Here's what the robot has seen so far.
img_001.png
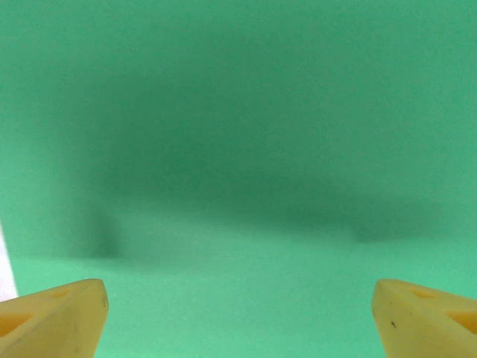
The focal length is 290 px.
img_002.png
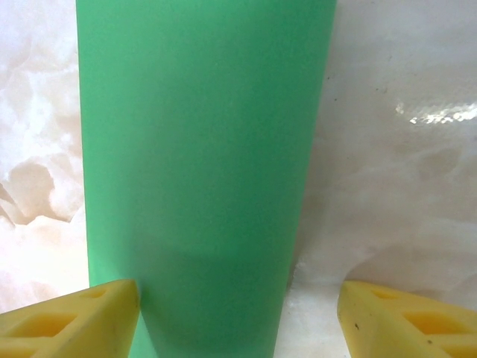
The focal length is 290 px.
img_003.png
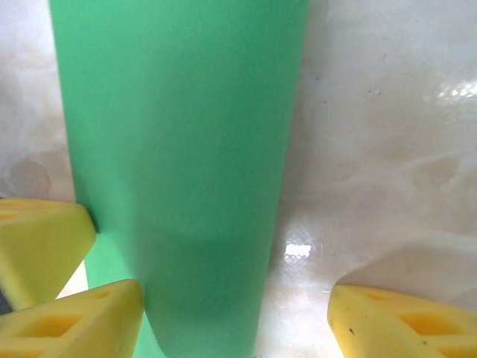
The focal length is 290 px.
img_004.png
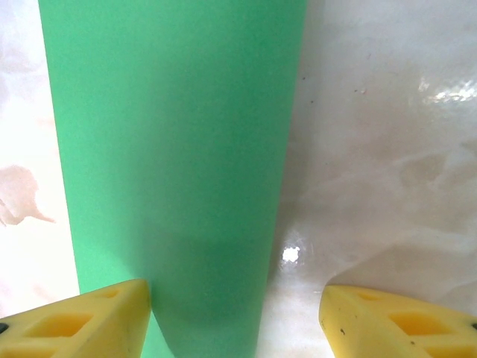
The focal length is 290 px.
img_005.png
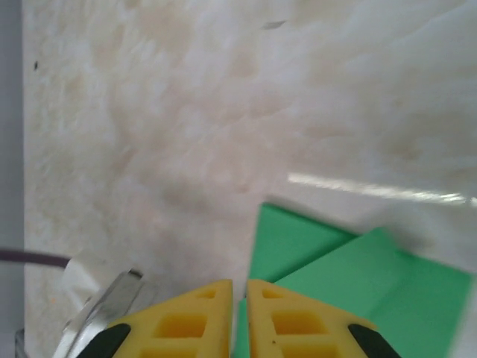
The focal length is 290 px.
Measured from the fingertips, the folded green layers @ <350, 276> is 6cm away.
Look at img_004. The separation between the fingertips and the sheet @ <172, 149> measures 5cm.
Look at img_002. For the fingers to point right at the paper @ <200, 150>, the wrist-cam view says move up.
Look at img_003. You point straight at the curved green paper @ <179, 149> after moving 2cm left and 5cm up.
